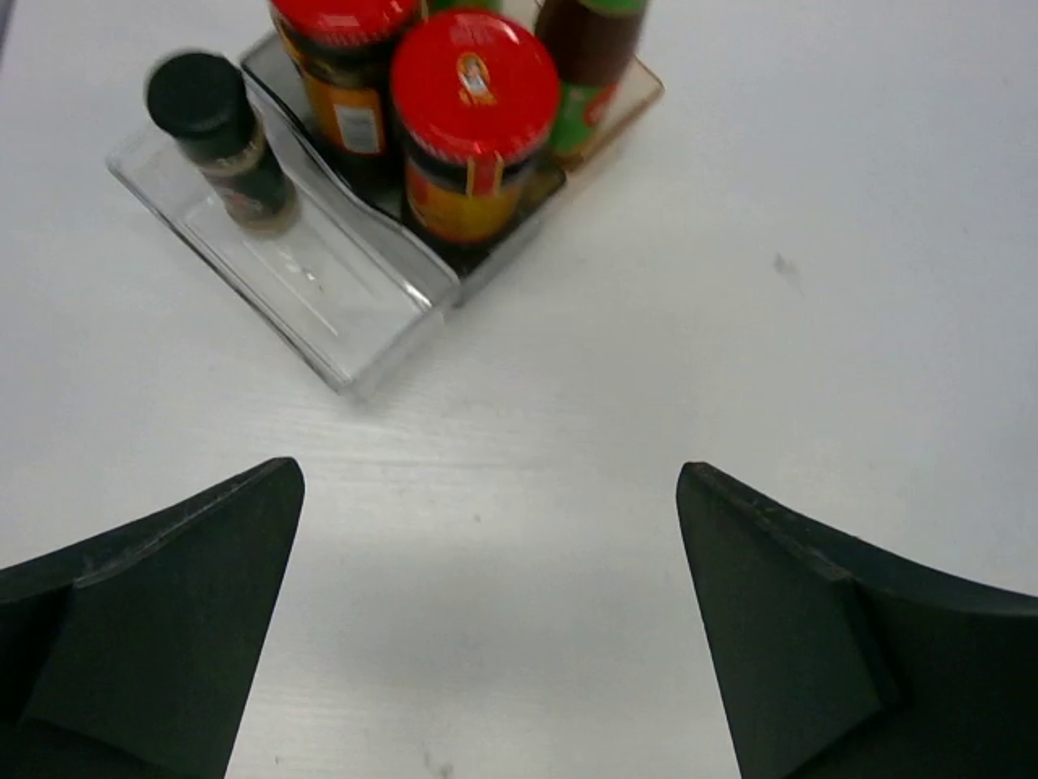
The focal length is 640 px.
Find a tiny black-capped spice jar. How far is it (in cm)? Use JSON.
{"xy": [200, 104], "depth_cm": 25.9}
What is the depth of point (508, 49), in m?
0.249
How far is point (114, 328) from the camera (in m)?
0.342
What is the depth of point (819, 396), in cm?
39.2
